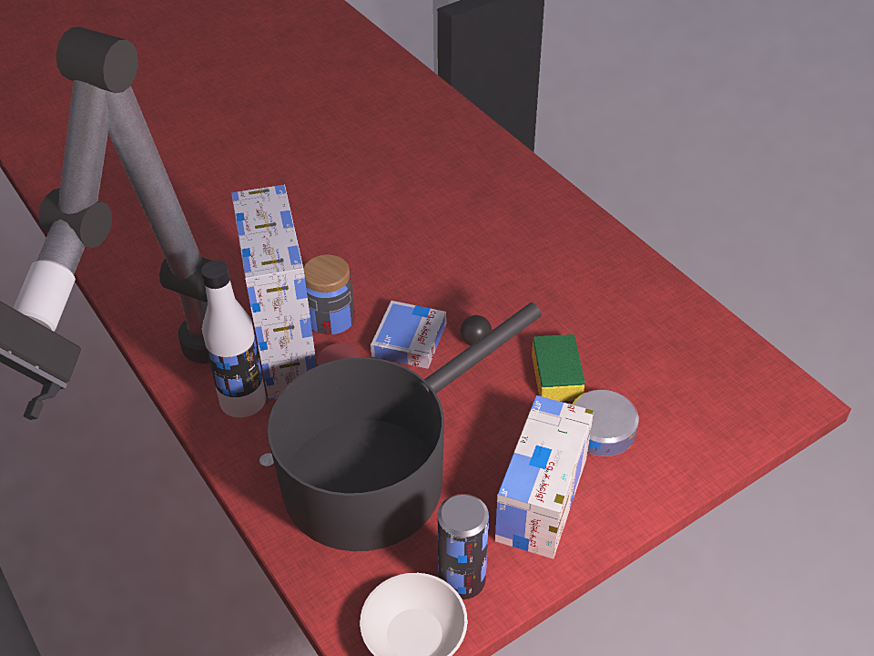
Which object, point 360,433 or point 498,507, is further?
point 360,433

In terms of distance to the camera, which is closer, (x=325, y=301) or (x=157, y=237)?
(x=157, y=237)

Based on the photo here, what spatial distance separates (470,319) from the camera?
142.2 centimetres

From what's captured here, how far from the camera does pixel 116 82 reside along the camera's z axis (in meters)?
1.059

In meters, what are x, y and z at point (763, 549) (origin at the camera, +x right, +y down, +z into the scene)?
(0.660, 0.448, 2.153)

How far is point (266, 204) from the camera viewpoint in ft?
4.311

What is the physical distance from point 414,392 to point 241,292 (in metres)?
0.371

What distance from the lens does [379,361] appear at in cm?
127.4

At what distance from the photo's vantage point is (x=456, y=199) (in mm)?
1660

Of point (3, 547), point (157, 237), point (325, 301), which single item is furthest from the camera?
point (3, 547)

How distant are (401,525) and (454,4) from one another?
168.0 centimetres

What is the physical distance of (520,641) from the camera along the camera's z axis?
6.624ft

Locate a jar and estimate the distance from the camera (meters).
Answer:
(330,294), 1.403 meters

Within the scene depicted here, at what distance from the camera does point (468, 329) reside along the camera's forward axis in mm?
1416

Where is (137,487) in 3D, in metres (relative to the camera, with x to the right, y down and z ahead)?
(-0.640, 0.341, 2.272)

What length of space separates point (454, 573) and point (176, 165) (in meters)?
0.905

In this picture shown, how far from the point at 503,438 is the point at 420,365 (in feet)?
0.524

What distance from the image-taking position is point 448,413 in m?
1.364
